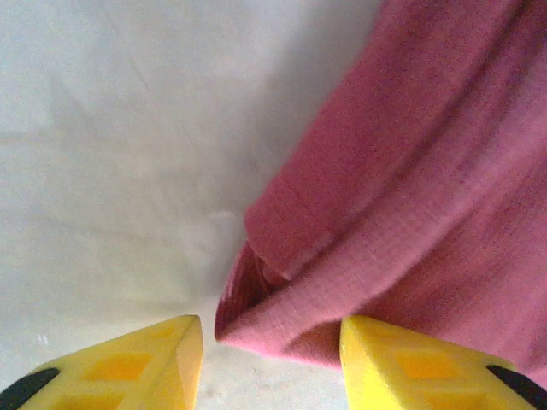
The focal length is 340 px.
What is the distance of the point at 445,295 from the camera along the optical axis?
0.096m

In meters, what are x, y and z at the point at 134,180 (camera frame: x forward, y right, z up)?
(0.075, -0.030, 0.006)

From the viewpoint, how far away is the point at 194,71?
67 millimetres

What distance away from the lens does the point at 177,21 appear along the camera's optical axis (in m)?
0.062

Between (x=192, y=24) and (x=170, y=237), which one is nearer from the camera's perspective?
(x=192, y=24)

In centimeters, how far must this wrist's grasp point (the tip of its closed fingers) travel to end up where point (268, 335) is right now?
0.1

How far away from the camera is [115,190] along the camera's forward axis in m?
0.075

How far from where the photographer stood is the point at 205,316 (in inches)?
4.03

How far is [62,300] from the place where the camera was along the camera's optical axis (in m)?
0.086

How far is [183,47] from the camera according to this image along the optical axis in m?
0.064

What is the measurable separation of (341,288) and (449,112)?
0.050 metres

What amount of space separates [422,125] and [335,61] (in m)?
0.025

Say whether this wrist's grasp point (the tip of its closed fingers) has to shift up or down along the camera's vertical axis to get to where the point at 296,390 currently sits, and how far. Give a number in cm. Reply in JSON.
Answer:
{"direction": "down", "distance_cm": 4.1}

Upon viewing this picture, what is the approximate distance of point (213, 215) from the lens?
0.279ft

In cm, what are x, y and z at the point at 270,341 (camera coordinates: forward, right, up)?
(9.5, 0.1, -3.8)

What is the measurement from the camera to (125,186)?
7.5 centimetres

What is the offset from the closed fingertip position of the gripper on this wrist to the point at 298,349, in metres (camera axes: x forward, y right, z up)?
(0.006, 0.008, -0.007)

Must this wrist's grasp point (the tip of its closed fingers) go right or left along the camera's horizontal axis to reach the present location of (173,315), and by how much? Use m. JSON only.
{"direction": "left", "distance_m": 0.029}

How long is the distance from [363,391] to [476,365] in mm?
24

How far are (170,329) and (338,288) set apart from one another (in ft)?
0.140

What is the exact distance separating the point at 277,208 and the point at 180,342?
0.125ft

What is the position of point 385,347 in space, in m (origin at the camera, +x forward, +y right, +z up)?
(0.071, 0.025, -0.030)

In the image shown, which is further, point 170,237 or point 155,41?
point 170,237

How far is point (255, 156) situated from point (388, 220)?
0.036 m
